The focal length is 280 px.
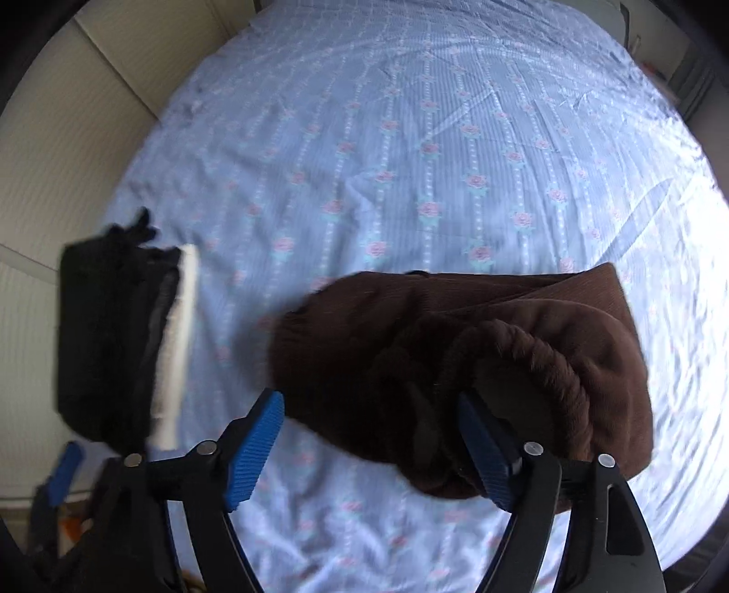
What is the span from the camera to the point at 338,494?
0.762 ft

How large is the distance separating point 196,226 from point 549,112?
556 millimetres

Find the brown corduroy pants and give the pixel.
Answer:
(479, 346)

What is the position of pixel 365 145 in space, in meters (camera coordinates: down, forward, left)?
(-0.205, 0.301, 0.004)

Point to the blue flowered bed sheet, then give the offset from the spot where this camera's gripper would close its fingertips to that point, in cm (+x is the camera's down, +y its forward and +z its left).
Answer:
(410, 137), offset (-25.5, 16.8, -5.1)

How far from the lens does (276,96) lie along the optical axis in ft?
1.183

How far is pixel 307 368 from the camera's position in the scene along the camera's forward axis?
0.203 metres

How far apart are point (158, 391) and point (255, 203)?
0.247 metres

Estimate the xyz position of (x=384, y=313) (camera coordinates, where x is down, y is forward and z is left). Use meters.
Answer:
(0.000, 0.203, -0.012)

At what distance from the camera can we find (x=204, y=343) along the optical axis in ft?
0.921

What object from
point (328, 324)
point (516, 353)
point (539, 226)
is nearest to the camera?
point (516, 353)

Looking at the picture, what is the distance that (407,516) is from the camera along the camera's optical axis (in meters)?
0.220

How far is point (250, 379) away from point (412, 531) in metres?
0.227

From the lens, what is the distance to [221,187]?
324 mm

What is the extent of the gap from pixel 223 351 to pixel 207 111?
509 millimetres

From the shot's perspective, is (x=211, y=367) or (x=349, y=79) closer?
(x=211, y=367)

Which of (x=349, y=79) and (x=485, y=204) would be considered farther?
(x=349, y=79)

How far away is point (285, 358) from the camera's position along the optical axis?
0.678ft

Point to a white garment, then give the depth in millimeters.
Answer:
(178, 337), 268 millimeters

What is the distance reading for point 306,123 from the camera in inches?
12.83
